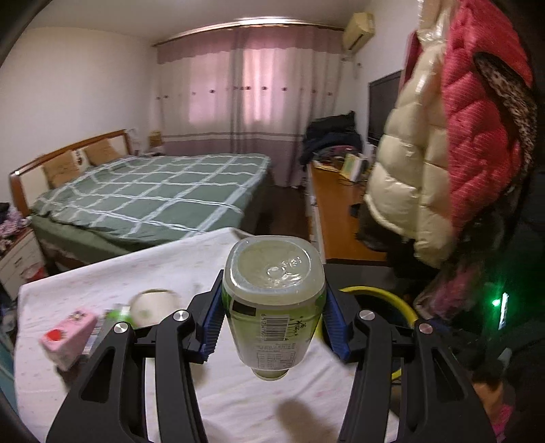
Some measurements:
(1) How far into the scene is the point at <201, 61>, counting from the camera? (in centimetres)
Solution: Roughly 233.9 centimetres
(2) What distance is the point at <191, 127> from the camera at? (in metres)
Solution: Roughly 2.854 metres
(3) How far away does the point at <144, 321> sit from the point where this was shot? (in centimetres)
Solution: Roughly 21.2 centimetres
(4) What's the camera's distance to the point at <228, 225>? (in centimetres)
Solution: Roughly 95.7 centimetres
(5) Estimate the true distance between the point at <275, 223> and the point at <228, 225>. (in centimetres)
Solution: Roughly 131.6 centimetres
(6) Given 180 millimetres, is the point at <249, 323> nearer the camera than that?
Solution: Yes
